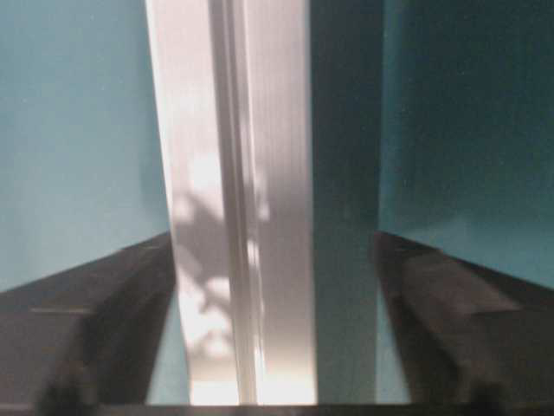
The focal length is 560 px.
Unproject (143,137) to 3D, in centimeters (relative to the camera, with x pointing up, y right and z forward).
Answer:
(2.3, -3.9, 16.7)

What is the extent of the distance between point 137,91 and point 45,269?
0.068 m

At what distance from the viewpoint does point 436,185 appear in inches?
6.59

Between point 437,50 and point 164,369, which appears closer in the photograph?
point 437,50

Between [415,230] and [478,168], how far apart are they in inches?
1.02

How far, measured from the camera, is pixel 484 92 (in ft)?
0.516

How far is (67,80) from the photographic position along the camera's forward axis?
0.161 meters

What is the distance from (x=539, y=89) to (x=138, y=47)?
11.2cm

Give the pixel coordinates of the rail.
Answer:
(235, 130)

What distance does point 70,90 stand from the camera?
0.533 ft

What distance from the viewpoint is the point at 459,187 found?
0.548 ft

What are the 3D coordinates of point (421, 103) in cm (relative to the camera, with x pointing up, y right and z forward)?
(3.2, 4.2, 15.9)

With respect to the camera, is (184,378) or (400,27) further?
(184,378)

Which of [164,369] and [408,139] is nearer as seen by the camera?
[408,139]

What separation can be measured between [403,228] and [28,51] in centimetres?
12.1

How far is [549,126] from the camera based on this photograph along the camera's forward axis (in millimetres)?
159

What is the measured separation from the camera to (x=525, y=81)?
15.5 cm

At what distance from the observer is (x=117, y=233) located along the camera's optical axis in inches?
7.04
